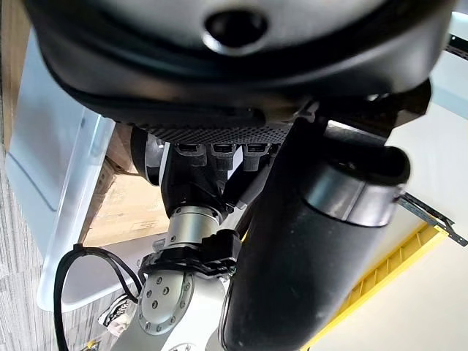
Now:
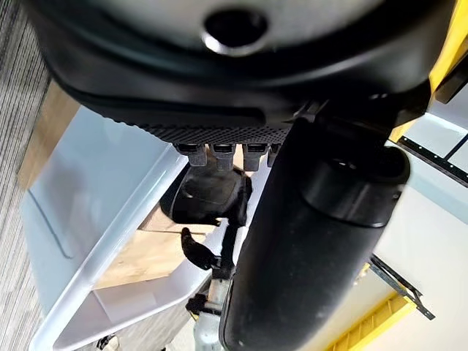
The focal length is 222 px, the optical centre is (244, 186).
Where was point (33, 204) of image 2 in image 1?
[16, 166]
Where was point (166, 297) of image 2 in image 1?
hidden
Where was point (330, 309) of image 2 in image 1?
on the gripper
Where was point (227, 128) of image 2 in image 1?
on the gripper
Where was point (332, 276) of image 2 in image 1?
on the gripper
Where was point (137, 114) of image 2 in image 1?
on the gripper
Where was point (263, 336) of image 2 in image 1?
on the gripper
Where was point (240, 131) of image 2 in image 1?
on the gripper
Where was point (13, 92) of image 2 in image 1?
out of view
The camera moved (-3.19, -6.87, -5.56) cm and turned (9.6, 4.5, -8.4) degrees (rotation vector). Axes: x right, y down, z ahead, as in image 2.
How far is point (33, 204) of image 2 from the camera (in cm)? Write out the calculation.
In image 1: (16, 166)
Lens distortion: small
Without the rotation = (16, 166) rotated by (-9.6, -4.5, 8.4) degrees = (-16, 166)
Shift in x = -16 - 33 = -49 px
Pixels from centre = -16 - 244 = -260 px
Depth = (focal length * move right - pixels from centre * move ahead) / shift = (222 * (-3.19) - (-260) * (-5.56)) / (-49) = (-708.18 - 1445.6) / (-49) = -2153.78 / (-49) = 44.0 cm
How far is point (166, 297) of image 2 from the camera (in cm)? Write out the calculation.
In image 1: hidden, so can't triangulate
Depth ~ 59.5 cm
